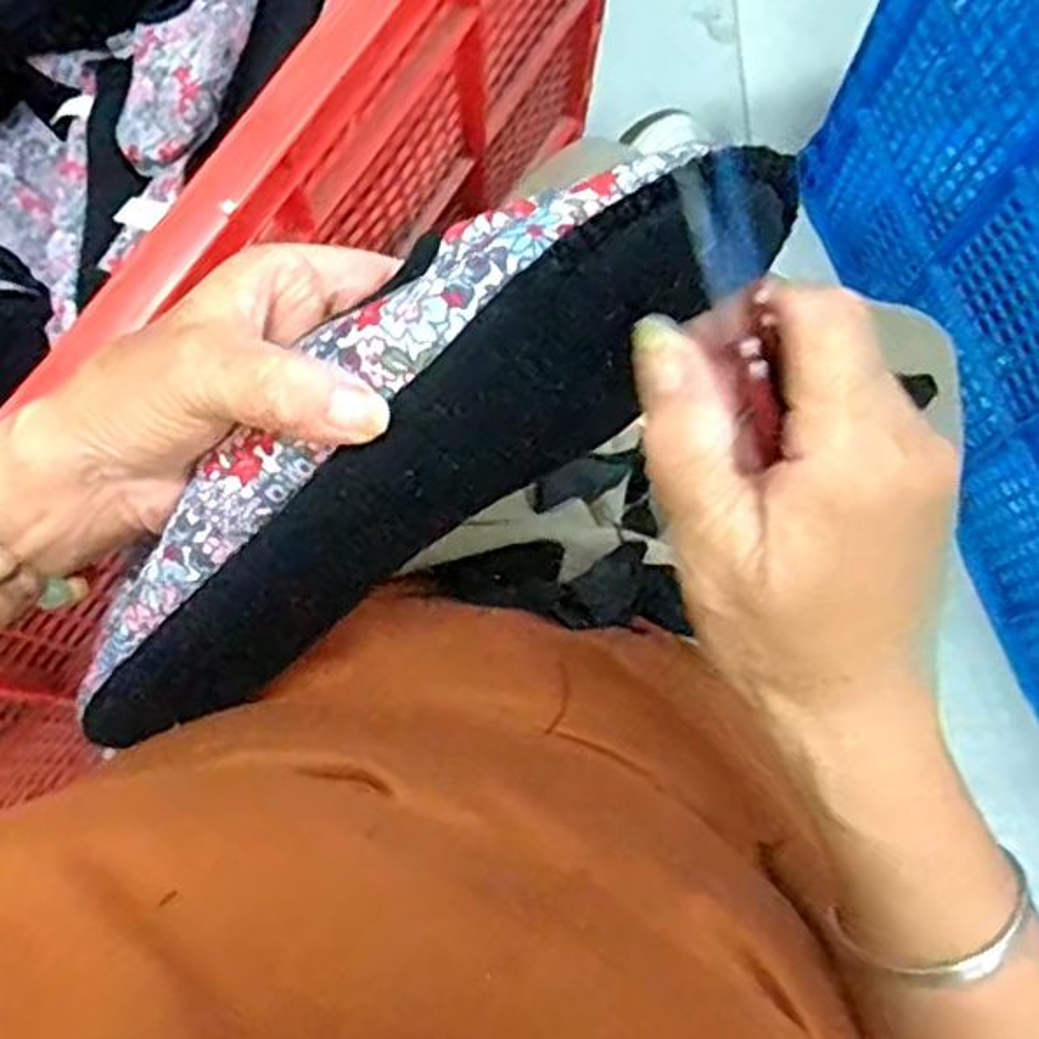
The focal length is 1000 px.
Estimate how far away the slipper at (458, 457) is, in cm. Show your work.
Edges: (85, 733), (791, 159)
True size across the line of sight ~ 27.0 cm
Apparent size = sqrt((791 - 85)**2 + (733 - 159)**2) = 910 px
Depth = focal length * true size / apparent size = 1000 * 27.0 / 910 = 29.7 cm
